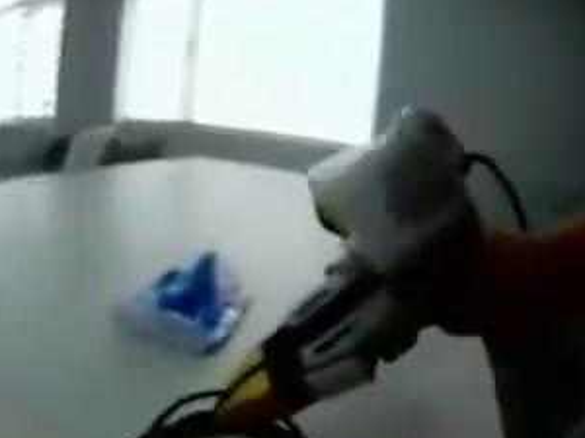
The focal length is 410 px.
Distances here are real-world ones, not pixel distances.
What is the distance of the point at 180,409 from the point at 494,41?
2416mm

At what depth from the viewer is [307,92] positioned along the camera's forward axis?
2.36 m

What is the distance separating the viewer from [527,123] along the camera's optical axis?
200.1 centimetres

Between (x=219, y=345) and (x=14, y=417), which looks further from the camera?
(x=219, y=345)

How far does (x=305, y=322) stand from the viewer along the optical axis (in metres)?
0.23

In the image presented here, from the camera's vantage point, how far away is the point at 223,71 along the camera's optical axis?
2488 millimetres

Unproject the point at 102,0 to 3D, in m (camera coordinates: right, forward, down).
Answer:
(-1.294, 2.594, -1.729)

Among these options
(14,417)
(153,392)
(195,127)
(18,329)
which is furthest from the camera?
(195,127)

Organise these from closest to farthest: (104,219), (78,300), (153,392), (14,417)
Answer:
(14,417) < (153,392) < (78,300) < (104,219)

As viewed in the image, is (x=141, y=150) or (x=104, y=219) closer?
(x=104, y=219)

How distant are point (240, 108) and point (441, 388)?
235.2cm

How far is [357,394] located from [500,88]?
2223 mm

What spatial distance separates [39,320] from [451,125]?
2227mm

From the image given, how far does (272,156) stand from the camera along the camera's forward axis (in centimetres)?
248.5

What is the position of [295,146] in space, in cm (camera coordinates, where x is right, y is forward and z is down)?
(2.7, 243.8, -42.7)

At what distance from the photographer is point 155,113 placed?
2671mm

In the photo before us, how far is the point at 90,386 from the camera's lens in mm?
254

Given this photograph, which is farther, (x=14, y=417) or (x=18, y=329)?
(x=18, y=329)

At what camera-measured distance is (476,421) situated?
0.977 ft

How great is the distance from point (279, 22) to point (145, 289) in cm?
229.1

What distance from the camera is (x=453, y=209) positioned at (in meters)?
0.19

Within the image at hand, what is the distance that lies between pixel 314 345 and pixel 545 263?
0.13 metres

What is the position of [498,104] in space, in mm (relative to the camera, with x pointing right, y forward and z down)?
(1156, 2038, -667)
